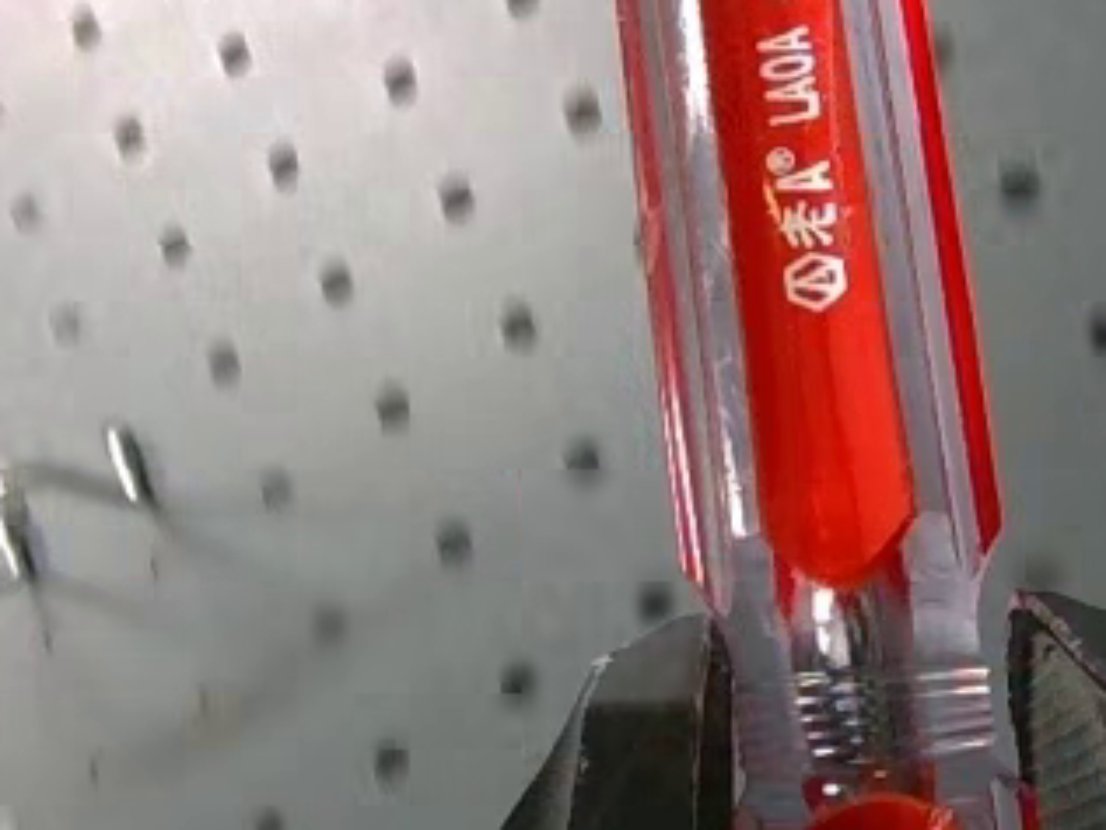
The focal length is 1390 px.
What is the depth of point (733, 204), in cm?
10.4
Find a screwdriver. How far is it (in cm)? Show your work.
Position in the image: (834, 499)
Edges: (684, 564), (1000, 524)
Apparent span = sqrt((1000 - 684)^2 + (564 - 524)^2) = 319 px
Real span ≈ 2.4 cm
Depth = focal length * real span / apparent span = 1390 * 2.4 / 319 = 10.5 cm
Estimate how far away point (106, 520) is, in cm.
25.4
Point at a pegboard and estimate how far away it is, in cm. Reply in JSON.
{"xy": [120, 54], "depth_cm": 26.5}
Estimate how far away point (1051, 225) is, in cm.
20.8
